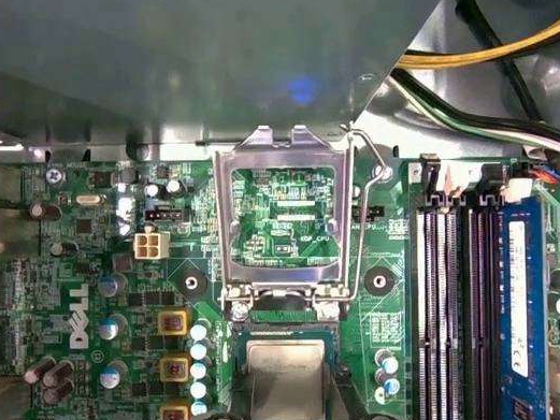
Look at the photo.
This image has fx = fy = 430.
measured depth of the motherboard seen at x=77, y=284: 0.170 m
measured depth of the cpu seen at x=286, y=382: 0.161 m
sensor-to-point at x=37, y=396 distance: 0.167 m
distance camera to the point at x=188, y=271: 0.170 m
the point at x=188, y=271 to the point at x=284, y=212 straight line: 0.045 m
